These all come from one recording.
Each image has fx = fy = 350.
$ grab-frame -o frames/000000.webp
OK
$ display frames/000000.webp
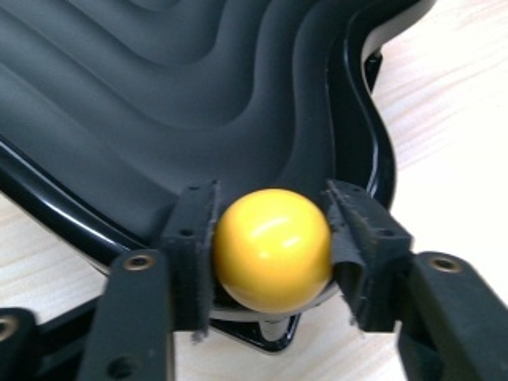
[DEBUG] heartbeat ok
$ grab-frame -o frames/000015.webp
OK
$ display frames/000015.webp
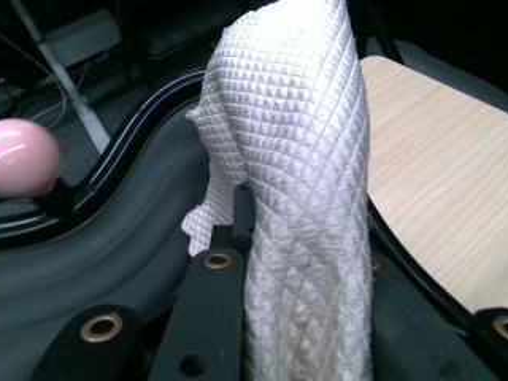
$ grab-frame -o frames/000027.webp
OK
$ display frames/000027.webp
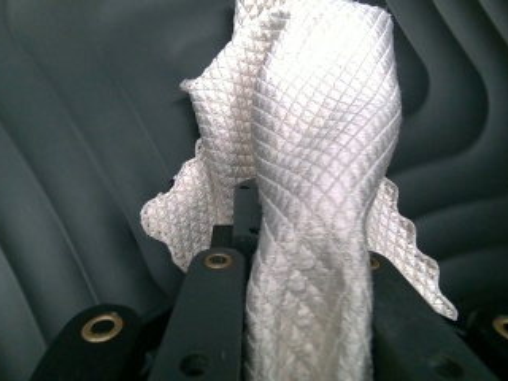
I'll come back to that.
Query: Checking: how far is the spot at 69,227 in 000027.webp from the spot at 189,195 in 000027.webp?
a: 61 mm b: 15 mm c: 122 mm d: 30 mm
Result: a
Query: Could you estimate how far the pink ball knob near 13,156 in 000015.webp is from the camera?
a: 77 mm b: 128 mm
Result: b
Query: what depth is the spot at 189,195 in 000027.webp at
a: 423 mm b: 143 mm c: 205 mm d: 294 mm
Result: b
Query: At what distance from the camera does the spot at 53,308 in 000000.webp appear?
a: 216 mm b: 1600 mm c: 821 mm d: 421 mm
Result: a
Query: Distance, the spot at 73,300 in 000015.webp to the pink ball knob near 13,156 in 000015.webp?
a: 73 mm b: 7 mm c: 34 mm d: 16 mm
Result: a
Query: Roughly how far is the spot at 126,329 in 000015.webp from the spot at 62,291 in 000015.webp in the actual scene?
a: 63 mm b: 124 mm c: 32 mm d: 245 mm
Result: b
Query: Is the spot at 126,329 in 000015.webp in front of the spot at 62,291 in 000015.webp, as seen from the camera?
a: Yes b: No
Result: a
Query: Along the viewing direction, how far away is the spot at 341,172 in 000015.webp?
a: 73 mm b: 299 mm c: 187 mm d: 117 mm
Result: a
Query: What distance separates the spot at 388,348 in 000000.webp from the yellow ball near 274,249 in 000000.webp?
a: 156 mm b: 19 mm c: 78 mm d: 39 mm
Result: a
